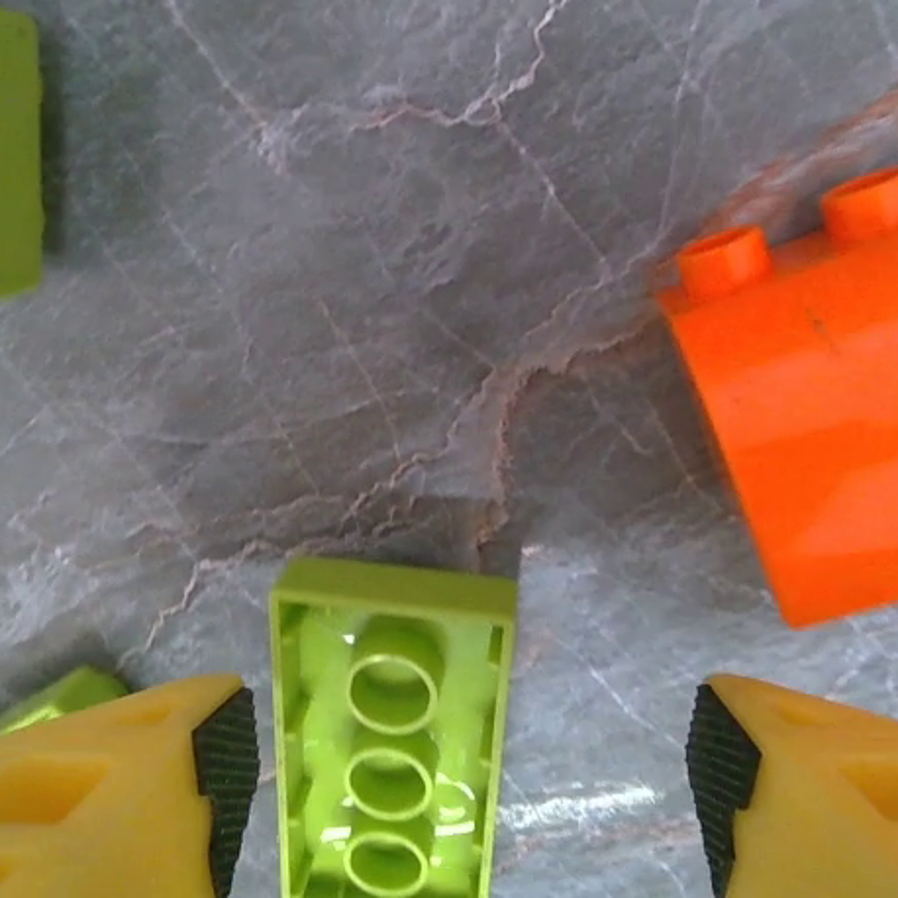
Q1. Report the lime brick's offset above or below the gripper's aim line in the tool frame. Measure in cm.
A1. down: 1.3 cm

Q2. Test item: indicate whether the lime brick is located left or right of the gripper.
A2. left

Q3. Tell me how far into the scene the lime brick sits, measured from the camera. Measure in cm.
A3. 10.6 cm

